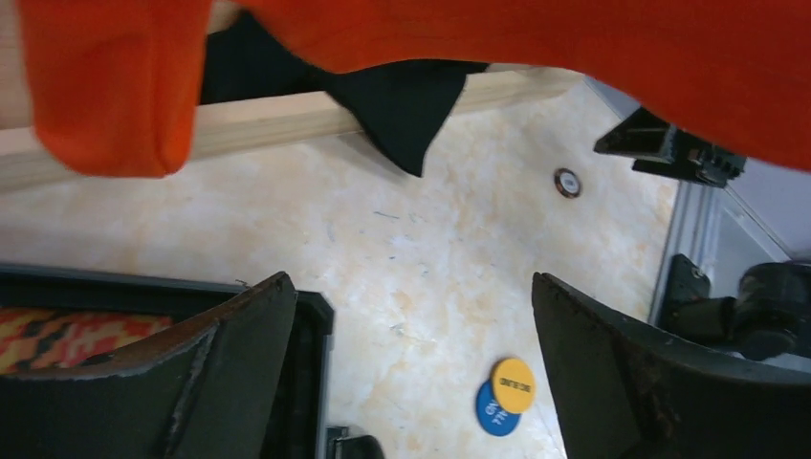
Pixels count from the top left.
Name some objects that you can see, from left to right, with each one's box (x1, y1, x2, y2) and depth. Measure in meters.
1. wooden plank: [0, 68, 582, 191], 0.283 m
2. black tray: [0, 264, 334, 458], 0.257 m
3. black cloth: [201, 11, 488, 177], 0.349 m
4. blue round disc: [475, 381, 520, 437], 0.360 m
5. yellow round disc: [492, 358, 536, 414], 0.375 m
6. small black round disc: [554, 168, 581, 198], 0.498 m

